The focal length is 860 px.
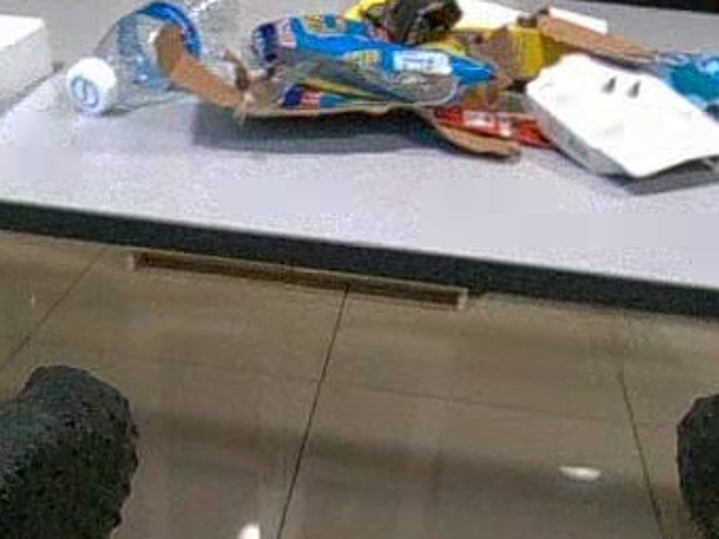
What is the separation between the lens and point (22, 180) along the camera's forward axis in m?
0.440

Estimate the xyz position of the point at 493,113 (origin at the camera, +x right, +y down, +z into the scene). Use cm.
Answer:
(8.6, -10.0, 56.0)

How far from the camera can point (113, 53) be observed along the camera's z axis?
54.0 cm

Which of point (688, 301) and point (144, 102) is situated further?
point (144, 102)

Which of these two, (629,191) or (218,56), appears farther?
(218,56)

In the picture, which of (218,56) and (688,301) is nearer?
(688,301)

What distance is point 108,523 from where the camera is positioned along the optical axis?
0.092 metres

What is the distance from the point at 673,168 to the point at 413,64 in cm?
16.9

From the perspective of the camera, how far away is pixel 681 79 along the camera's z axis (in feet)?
2.135

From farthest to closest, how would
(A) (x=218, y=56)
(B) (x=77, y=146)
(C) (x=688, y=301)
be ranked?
(A) (x=218, y=56) → (B) (x=77, y=146) → (C) (x=688, y=301)

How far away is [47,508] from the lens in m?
0.076

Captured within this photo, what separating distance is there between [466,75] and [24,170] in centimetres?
26.4

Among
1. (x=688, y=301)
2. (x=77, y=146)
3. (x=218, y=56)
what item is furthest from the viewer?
(x=218, y=56)

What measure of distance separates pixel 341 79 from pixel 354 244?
6.47 inches

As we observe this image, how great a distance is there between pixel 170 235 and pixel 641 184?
266mm

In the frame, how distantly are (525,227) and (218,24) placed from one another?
11.56 inches

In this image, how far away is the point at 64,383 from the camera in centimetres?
9.0

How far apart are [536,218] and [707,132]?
5.92 inches

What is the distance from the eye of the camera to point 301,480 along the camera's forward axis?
4.167 feet

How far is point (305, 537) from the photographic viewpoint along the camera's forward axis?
117.0 cm

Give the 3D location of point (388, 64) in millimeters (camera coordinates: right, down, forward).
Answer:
(17, -122, 525)

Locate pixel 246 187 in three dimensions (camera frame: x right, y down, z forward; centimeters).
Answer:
(-5.9, -4.2, 44.9)

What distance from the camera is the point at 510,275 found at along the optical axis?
1.312 feet
